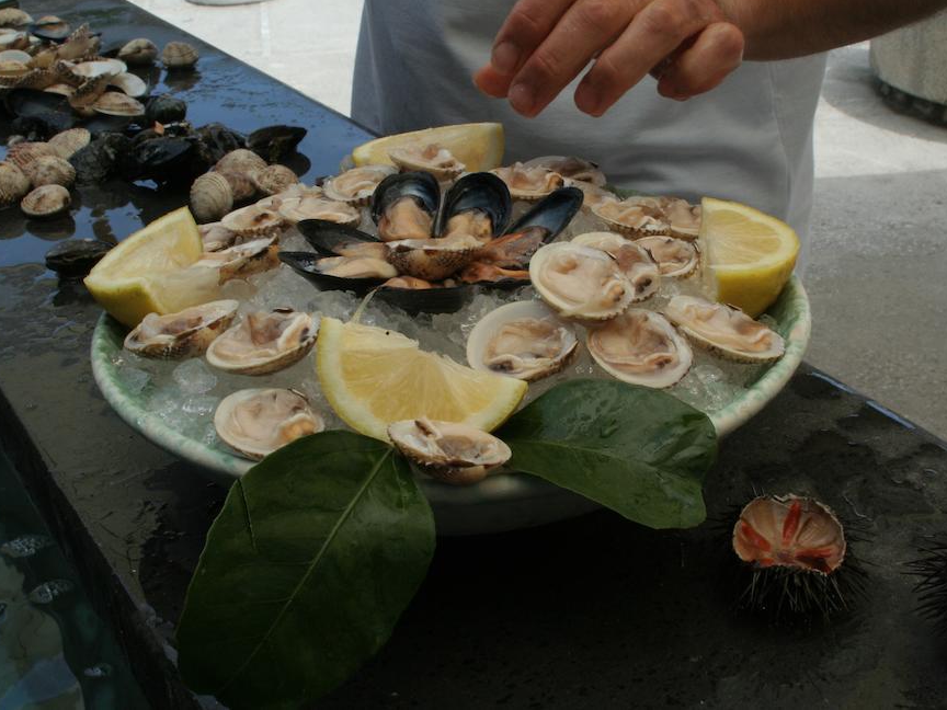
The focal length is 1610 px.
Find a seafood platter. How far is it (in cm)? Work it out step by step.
Location: (445, 306)
Edge pixels: (97, 334), (805, 300)
Span in pixels = √((805 − 97)² + (334 − 300)²) = 709 px
Physical span ≈ 31.2 cm
Distance from the camera = focal length × physical span / span in pixels = 1610 × 31.2 / 709 = 70.8 cm
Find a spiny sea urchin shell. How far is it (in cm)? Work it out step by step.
Location: (794, 560)
Edge pixels: (744, 507), (841, 613)
Span in pixels = √((841 − 744)² + (613 − 507)²) = 144 px
Physical span ≈ 5.8 cm
Distance from the camera = focal length × physical span / span in pixels = 1610 × 5.8 / 144 = 64.8 cm
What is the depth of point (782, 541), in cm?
66.4
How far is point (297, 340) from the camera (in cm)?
68.5
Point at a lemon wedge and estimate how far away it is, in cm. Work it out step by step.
Location: (404, 382)
Edge pixels: (317, 363), (514, 408)
Span in pixels = √((514 − 317)² + (408 − 363)²) = 202 px
Physical span ≈ 8.1 cm
Distance from the camera = focal length × physical span / span in pixels = 1610 × 8.1 / 202 = 64.6 cm
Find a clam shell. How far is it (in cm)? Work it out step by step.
Location: (725, 331)
Edge pixels: (665, 306), (782, 354)
Span in pixels = √((782 − 665)² + (354 − 306)²) = 126 px
Physical span ≈ 5.5 cm
Distance from the camera = focal length × physical span / span in pixels = 1610 × 5.5 / 126 = 70.3 cm
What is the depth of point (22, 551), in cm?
79.7
